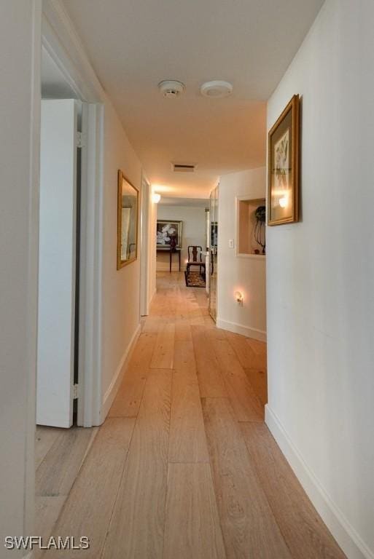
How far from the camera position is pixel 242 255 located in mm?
4039

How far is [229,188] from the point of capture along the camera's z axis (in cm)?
418

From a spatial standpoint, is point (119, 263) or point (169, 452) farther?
point (119, 263)

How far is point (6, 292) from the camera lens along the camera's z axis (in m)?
0.89

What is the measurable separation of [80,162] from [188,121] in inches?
37.0

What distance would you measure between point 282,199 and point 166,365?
1894 millimetres

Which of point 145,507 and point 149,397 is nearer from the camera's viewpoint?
point 145,507

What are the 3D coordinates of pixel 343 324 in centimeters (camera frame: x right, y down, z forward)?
(56, 16, 113)

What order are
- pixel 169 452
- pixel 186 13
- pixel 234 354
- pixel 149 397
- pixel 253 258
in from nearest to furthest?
1. pixel 186 13
2. pixel 169 452
3. pixel 149 397
4. pixel 234 354
5. pixel 253 258

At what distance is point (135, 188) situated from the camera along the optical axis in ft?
10.5

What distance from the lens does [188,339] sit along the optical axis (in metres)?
3.76

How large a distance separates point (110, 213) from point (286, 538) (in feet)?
6.32

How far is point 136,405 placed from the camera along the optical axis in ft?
7.16

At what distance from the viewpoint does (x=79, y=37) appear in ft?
4.67

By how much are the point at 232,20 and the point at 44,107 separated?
1102 millimetres

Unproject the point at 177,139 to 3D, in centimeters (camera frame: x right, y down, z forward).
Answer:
(-8, -124, 276)

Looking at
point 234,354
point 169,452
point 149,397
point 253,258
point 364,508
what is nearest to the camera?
point 364,508

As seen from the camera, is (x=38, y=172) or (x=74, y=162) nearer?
(x=38, y=172)

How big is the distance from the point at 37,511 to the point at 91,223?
4.63ft

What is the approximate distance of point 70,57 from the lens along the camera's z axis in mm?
1437

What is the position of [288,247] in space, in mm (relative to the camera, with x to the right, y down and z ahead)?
(537, -172, 1659)

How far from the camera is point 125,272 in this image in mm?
2807

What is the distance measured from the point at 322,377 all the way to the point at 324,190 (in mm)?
760
